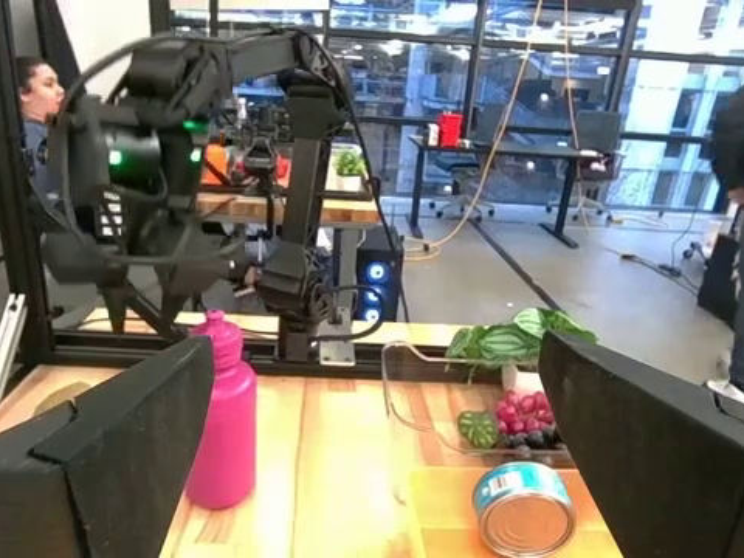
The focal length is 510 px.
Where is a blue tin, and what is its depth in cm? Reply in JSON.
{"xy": [524, 512], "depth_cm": 42.8}
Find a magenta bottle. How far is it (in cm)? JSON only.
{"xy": [222, 475], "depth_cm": 47.0}
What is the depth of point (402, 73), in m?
4.187
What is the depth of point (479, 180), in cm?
453.1
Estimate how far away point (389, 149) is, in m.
4.388
